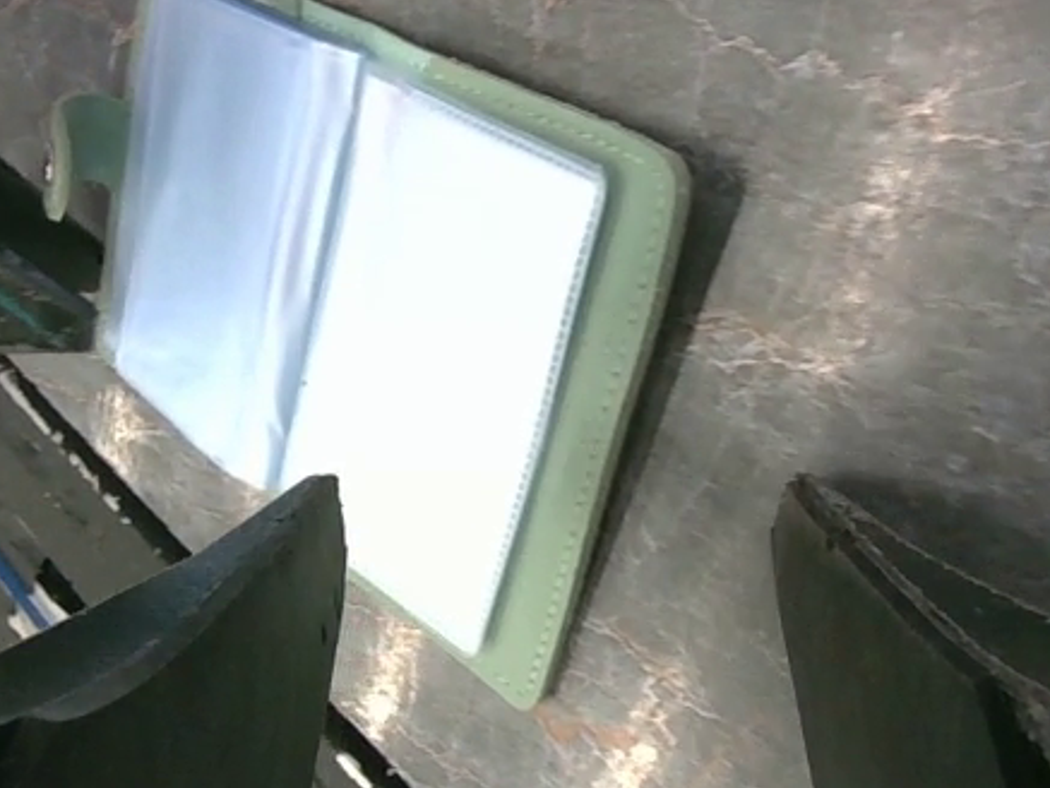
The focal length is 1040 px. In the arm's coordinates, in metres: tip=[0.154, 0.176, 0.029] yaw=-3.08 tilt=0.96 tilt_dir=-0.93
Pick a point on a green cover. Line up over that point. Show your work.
Green cover: pixel (642, 169)
Where the gripper would land: (654, 465)
Error right in the picture ≈ 0.001 m
Error up in the picture ≈ 0.047 m
Picture right, in the arm's axes = (cos(yaw), sin(yaw)) = (cos(-3.08), sin(-3.08)) = (-0.998, -0.062)
Picture up, in the arm's axes = (-sin(yaw), cos(yaw)) = (0.062, -0.998)
Move = error right * picture right + error up * picture up = 0.001 * (-0.998, -0.062) + 0.047 * (0.062, -0.998) = (0.002, -0.047) m
Target = tip + move = (0.154, 0.176) + (0.002, -0.047) = (0.156, 0.129) m
Length of the move = sqrt(0.002^2 + (-0.047)^2) = 0.047 m
Already lined up (within 0.02 m)? 0.047 >= 0.02, so no
